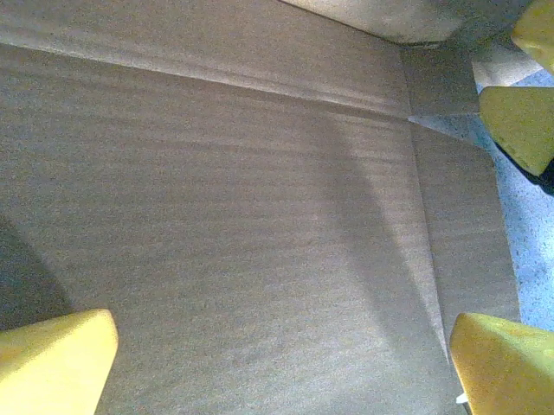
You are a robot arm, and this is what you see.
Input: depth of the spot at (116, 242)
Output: 10.5 cm.
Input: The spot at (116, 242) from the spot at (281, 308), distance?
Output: 6.6 cm.
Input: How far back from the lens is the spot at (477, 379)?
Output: 8.1 cm.
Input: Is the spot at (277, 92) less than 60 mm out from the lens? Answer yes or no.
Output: No.
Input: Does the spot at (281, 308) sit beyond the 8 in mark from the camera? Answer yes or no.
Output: No.
